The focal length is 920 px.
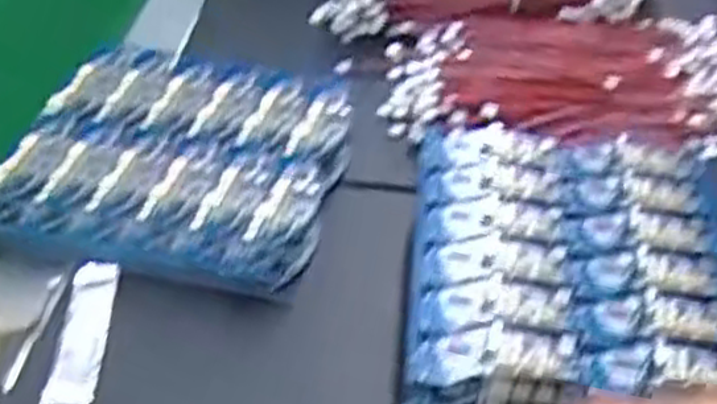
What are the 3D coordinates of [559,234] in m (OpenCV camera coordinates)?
(0.091, 0.015, 0.416)

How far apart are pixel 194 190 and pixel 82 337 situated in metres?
0.087

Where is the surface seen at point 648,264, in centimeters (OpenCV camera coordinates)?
(12.8, 2.8, 40.2)

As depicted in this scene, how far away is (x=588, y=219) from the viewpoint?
1.391ft

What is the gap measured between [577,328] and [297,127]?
191 mm

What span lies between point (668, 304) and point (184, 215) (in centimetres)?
22.5

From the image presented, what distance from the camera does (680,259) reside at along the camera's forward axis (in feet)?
1.331

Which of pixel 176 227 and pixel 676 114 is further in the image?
pixel 676 114

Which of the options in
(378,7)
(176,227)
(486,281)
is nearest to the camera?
(486,281)

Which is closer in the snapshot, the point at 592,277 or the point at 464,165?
the point at 592,277

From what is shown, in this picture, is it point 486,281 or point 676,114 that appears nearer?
point 486,281

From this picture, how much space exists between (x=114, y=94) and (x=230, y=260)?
13.4cm

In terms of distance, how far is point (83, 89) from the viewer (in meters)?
0.507

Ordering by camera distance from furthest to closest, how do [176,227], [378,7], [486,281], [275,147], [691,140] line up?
[378,7]
[691,140]
[275,147]
[176,227]
[486,281]

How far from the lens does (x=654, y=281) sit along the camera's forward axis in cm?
39.5

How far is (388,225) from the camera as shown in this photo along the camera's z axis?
0.493 meters

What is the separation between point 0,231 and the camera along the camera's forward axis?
17.26 inches

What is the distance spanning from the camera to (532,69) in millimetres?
572

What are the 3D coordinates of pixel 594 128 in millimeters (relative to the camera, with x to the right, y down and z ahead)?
(138, -43, 536)

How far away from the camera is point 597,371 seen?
358mm

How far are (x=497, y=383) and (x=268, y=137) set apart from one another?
192 mm

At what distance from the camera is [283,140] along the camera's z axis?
0.484 metres
